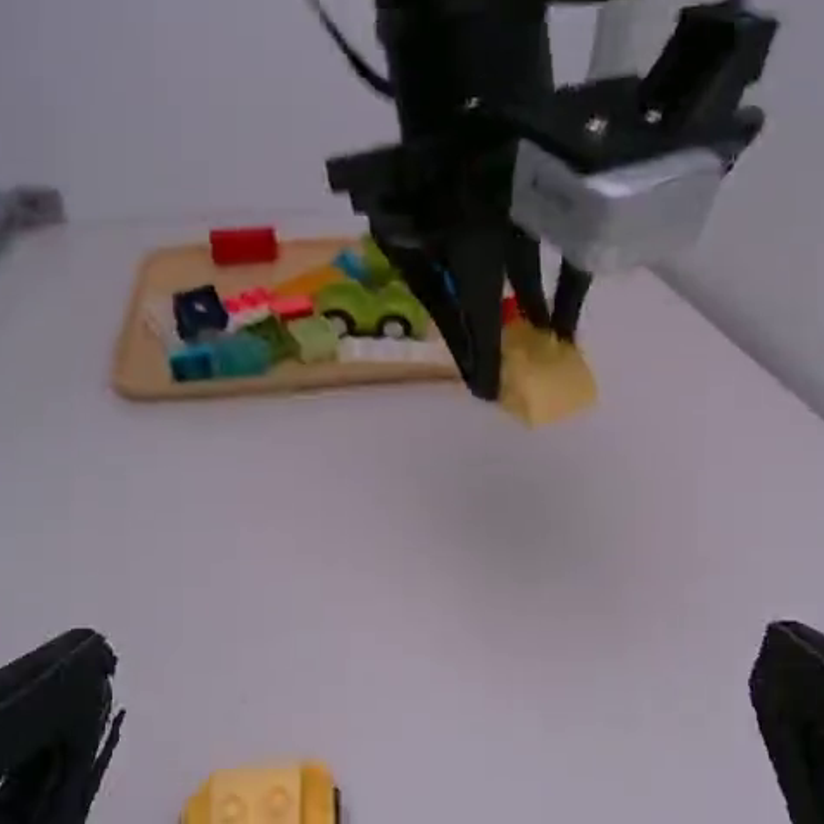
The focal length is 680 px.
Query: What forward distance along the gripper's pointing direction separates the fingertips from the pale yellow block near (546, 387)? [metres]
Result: 0.173 m
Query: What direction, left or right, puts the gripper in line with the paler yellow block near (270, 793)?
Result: left
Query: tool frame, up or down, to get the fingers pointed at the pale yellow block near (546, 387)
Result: down
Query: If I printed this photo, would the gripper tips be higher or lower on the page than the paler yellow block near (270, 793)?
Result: higher
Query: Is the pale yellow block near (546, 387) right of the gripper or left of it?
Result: right
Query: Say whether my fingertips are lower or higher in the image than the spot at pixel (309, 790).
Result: higher
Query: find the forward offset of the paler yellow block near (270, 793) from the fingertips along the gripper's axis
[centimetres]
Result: 8.9 cm
